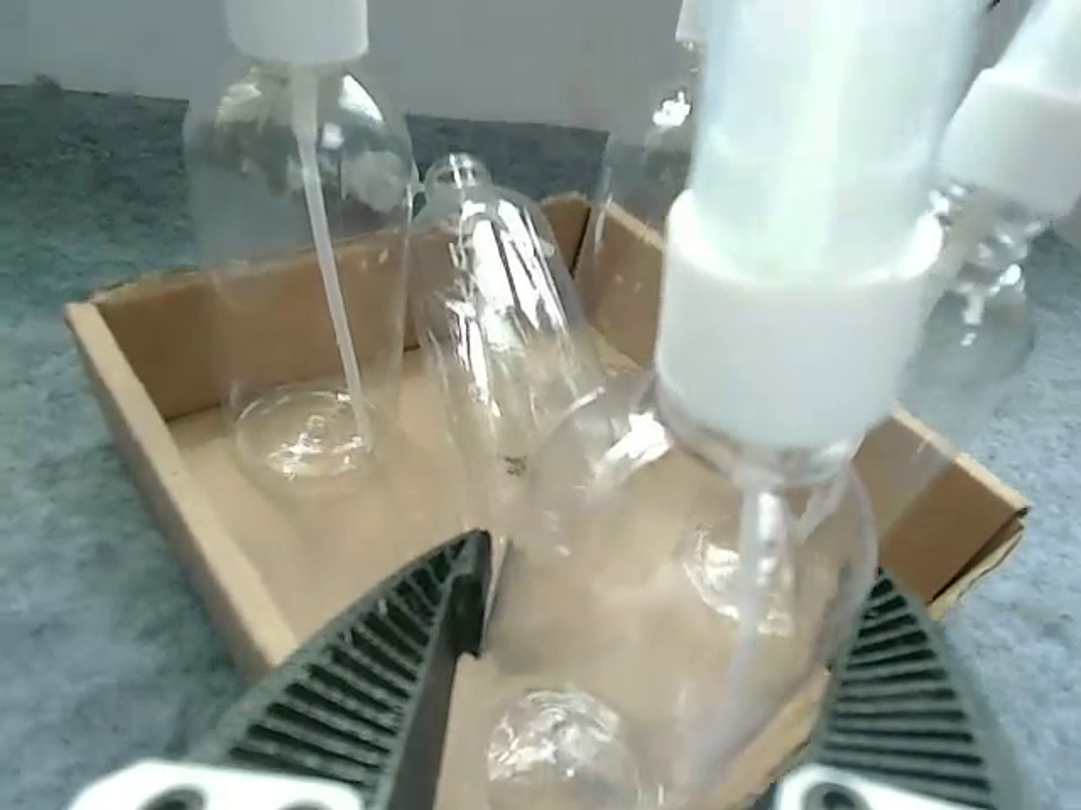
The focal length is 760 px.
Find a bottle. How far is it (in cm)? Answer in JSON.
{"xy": [298, 152], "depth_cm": 14.1}
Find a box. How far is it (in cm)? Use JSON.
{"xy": [276, 566], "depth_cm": 17.1}
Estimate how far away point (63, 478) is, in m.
0.18
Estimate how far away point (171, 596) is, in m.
0.16
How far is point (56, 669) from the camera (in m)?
0.14
